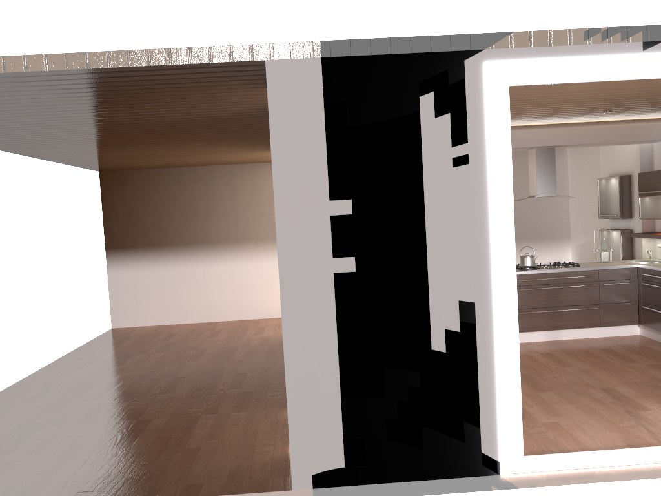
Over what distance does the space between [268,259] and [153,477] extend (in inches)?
242

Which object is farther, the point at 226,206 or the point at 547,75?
the point at 226,206

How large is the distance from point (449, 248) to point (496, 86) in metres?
1.04

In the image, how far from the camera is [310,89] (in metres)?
3.51

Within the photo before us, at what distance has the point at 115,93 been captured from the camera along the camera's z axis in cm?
413

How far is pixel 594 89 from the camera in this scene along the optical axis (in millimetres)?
5023

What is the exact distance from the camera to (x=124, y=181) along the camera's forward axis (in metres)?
9.79

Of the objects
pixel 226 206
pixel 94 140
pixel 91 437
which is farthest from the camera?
pixel 226 206

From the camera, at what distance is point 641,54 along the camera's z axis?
11.7ft

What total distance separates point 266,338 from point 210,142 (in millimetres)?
2981

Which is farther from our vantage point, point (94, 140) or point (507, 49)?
point (94, 140)

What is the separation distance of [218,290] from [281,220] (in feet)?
21.9

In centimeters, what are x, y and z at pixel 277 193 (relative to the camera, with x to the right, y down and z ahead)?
(-33, -34, 354)

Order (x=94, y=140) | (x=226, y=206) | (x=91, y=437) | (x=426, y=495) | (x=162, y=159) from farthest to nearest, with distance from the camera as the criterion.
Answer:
(x=226, y=206), (x=162, y=159), (x=94, y=140), (x=91, y=437), (x=426, y=495)

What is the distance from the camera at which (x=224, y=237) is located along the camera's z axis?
990cm

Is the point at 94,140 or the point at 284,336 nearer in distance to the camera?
the point at 284,336

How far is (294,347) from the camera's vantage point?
3.60 metres

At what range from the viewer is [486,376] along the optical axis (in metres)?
3.65

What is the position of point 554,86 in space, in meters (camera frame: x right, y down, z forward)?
(1.89, -1.35, 4.81)

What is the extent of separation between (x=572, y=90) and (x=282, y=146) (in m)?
2.92

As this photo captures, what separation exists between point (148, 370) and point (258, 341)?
1738 mm

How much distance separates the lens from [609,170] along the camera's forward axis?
840cm

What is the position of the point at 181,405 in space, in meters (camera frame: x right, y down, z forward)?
(-1.43, 1.51, 5.49)
